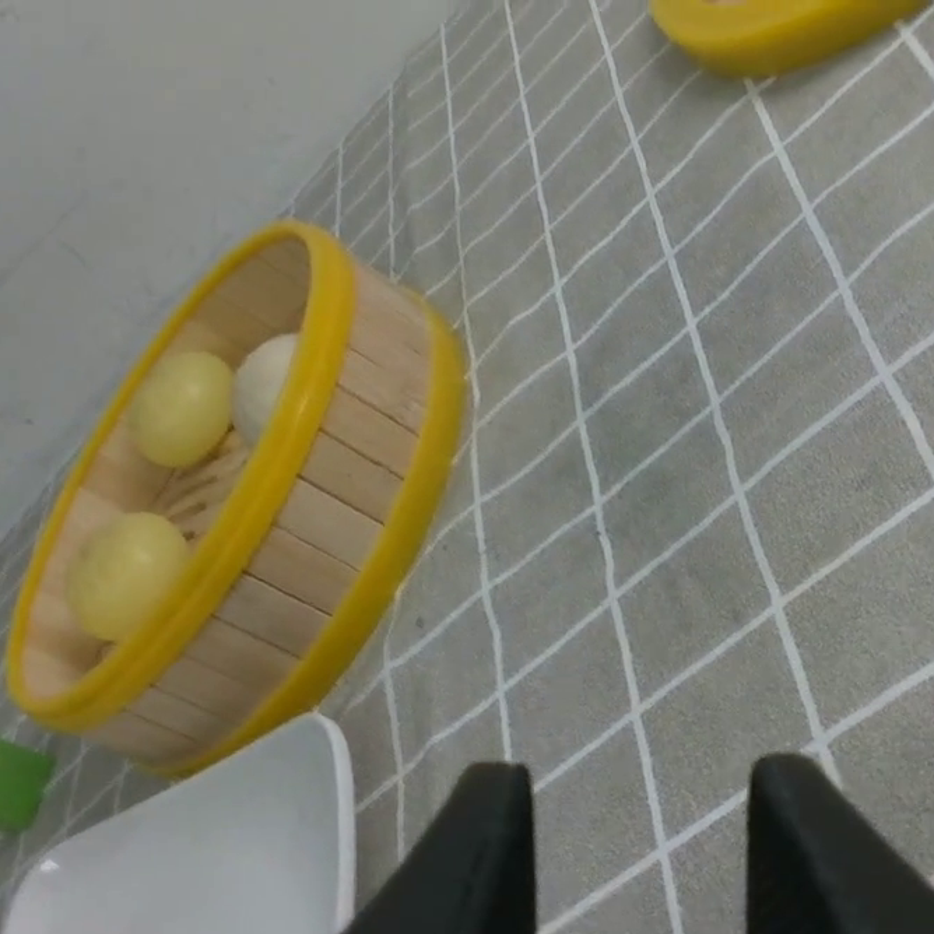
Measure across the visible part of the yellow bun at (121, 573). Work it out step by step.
Actual size ≈ 5.4 cm
Edges: (76, 619), (171, 524)
Apparent size = √((171 − 76)² + (619 − 524)²) = 134 px
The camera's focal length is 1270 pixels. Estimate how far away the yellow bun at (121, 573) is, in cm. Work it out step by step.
Depth = focal length × actual size ÷ apparent size = 1270 × 5.4 ÷ 134 = 51.2 cm
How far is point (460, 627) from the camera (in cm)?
40.9
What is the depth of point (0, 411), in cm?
91.1
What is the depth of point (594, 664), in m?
0.349
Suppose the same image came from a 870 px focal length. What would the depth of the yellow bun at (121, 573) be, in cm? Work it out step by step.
Depth = focal length × actual size ÷ apparent size = 870 × 5.4 ÷ 134 = 35.1 cm
